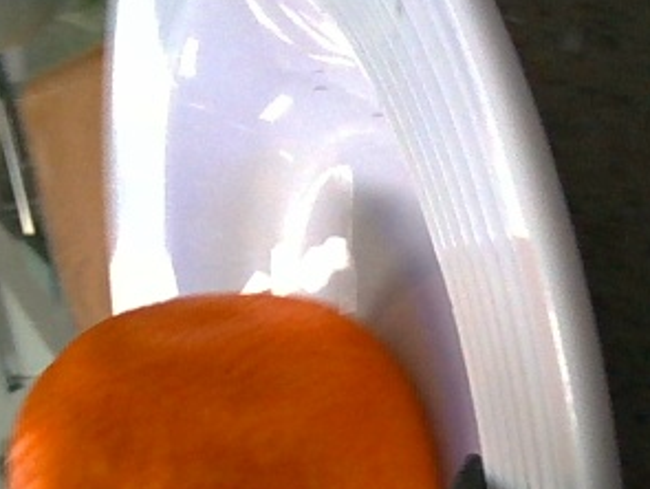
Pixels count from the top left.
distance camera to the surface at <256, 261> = 214 mm
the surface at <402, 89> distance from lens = 92 mm
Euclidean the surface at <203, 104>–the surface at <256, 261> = 39 mm
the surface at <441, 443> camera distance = 148 mm
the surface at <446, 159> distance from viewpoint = 84 mm
